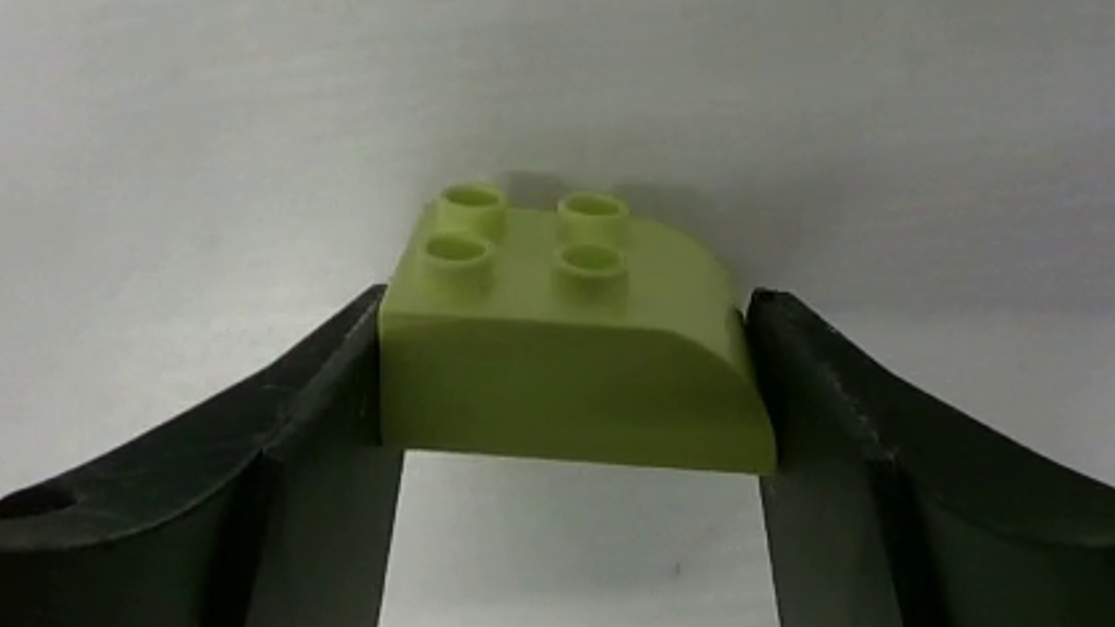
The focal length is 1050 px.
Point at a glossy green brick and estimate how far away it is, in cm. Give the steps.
Position in the image: (572, 330)
Edge pixels: (380, 311), (743, 339)
Size in the image = √((743 − 380)² + (339 − 311)²) = 364 px
Actual size ≈ 4.3 cm
Depth = focal length × actual size / size in the image = 1050 × 4.3 / 364 = 12.4 cm
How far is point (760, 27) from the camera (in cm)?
14.2
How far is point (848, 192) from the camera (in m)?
0.15
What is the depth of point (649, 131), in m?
0.15
